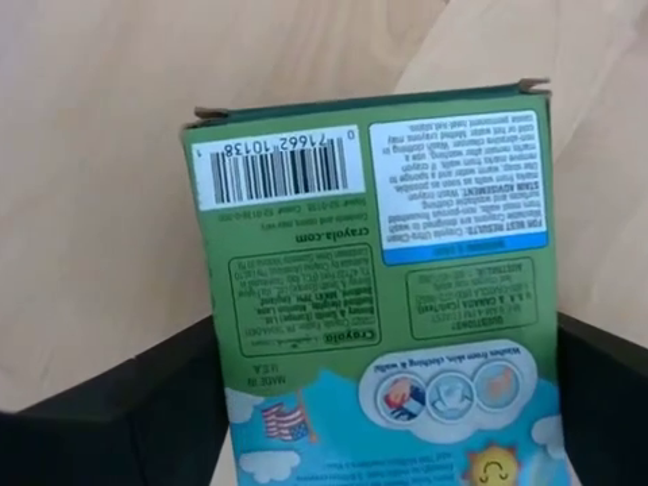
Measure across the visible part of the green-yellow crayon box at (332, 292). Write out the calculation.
True size ≈ 6.4 cm
Endpoints: (212, 299), (554, 281)
Size in pixels = √((554 − 212)² + (299 − 281)²) = 342 px
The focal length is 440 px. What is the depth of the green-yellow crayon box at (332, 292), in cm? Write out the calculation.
Distance from the camera = focal length × true size ÷ size in pixels = 440 × 6.4 ÷ 342 = 8.2 cm
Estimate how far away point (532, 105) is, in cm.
7.8
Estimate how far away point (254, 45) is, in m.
0.12
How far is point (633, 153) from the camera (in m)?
0.12
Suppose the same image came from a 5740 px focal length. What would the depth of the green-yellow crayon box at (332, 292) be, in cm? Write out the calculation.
Distance from the camera = focal length × true size ÷ size in pixels = 5740 × 6.4 ÷ 342 = 107.4 cm
